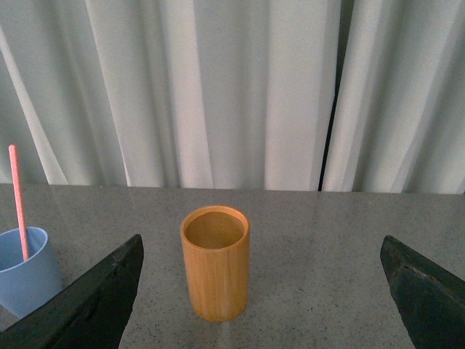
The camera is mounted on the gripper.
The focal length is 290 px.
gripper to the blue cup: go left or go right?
Looks like left.
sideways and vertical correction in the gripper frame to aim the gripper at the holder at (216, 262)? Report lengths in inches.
It's 1 inch to the left and 6 inches down.
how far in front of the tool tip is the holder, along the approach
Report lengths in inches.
6 inches more.
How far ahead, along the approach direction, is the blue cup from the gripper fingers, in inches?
The blue cup is 6 inches ahead.
